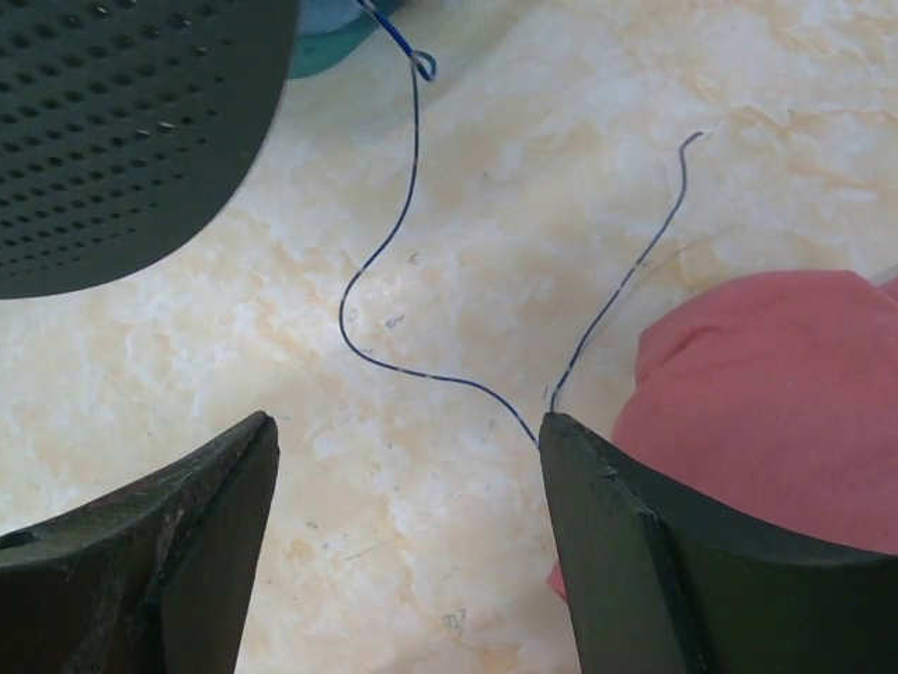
The side-to-side move that centers the gripper on the pinkish-red cloth near (827, 403) is 150 mm right.
The Euclidean distance from the gripper fingertips to the dark grey perforated plastic spool near (49, 125) is 95 mm.
The pinkish-red cloth near (827, 403) has a depth from the camera of 220 mm.
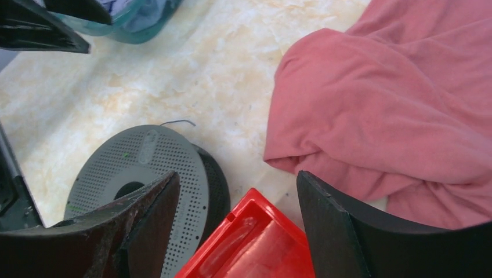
The side-to-side move that centers the gripper on the pink cloth near (380, 121) is 136 mm right.
The pink cloth near (380, 121) has a depth from the camera of 245 mm.
